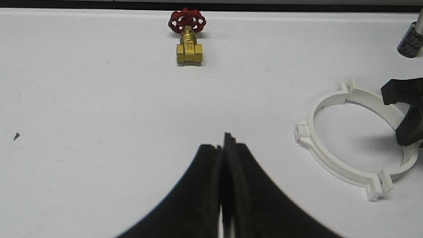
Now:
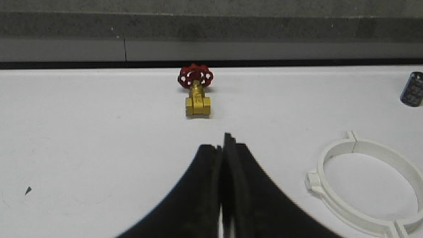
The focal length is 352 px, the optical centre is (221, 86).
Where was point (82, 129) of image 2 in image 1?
[69, 74]
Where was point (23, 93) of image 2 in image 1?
[6, 34]
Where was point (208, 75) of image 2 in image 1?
[200, 21]
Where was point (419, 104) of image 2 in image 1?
[416, 55]
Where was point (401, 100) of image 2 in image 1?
[398, 51]
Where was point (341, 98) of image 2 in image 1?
[337, 48]
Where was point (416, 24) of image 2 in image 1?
out of view
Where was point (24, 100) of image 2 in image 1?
[7, 42]
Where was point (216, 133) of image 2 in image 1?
[208, 82]
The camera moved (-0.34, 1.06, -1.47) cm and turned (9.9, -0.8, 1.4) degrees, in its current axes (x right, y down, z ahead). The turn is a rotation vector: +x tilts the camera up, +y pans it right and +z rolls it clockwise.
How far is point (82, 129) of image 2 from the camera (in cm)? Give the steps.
Match in image 1: (69, 74)
Lens distortion: small
Corrected for the turn = (69, 74) rotated by (-9.9, 0.8, -1.4) degrees = (74, 139)
Parallax in y = 139 - 129 = 10 px
Pixels from centre = 139 - 86 = 53 px
Depth = (focal length * move down - pixels from centre * move ahead) / parallax = (352 * 1.06 - 53 * (-1.47)) / 10 = (373.12 - (-77.91)) / 10 = 451.03 / 10 = 45.1 cm
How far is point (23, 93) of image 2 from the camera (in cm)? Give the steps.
Match in image 1: (6, 34)
Lens distortion: small
Corrected for the turn = (6, 34) rotated by (-9.9, 0.8, -1.4) degrees = (14, 100)
Parallax in x = 14 - 23 = -9 px, too small to triangulate
Estimated depth ~ 50.1 cm
